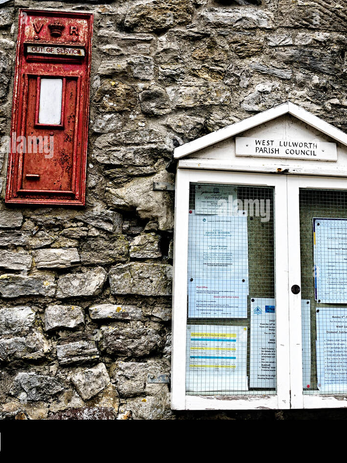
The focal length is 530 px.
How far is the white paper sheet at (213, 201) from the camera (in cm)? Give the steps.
Edges: (195, 199), (237, 199)
True span: about 24.4 cm
Span in pixels = 237 - 195 = 42 px
Distance = focal length * true span / span in pixels = 530 * 24.4 / 42 = 307.9 cm
